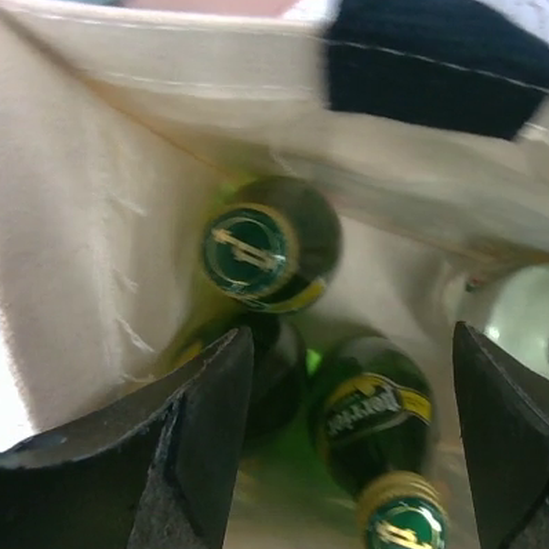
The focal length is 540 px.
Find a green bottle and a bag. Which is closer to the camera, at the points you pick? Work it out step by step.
Green bottle: at (371, 415), depth ≈ 21.7 cm
Bag: at (117, 119), depth ≈ 10.9 cm
Depths: 10.9 < 21.7
Closer to the camera: bag
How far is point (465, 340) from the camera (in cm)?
13.4
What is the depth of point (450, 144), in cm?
12.8
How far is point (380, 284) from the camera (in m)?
0.341
